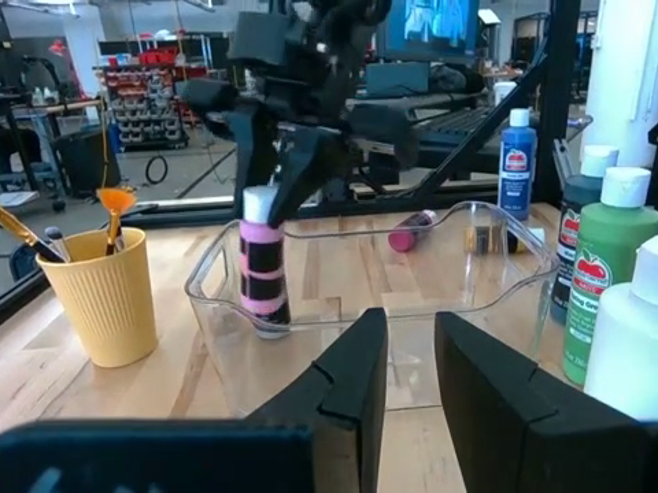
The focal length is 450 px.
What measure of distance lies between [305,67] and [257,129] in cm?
5.2

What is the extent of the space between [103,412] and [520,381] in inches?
14.47

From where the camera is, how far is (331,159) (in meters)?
0.321

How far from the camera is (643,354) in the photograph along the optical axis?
0.170 meters

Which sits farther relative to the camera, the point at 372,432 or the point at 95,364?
the point at 95,364

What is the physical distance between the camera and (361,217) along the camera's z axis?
2.351 ft

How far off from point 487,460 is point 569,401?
0.018 meters

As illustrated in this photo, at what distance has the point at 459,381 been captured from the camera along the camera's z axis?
8.2 centimetres

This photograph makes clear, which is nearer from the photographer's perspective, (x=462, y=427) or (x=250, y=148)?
(x=462, y=427)

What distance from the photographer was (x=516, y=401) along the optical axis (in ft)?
0.198

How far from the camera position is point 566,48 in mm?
629

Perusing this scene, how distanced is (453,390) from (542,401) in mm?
28

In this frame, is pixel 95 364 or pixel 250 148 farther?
pixel 95 364

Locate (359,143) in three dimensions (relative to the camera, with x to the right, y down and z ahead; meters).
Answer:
(0.023, -0.076, 0.327)

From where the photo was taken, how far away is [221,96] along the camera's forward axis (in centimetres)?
31.1

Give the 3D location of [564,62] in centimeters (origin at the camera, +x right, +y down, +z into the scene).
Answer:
(35.4, -27.8, 63.7)

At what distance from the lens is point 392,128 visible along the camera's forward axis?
322mm
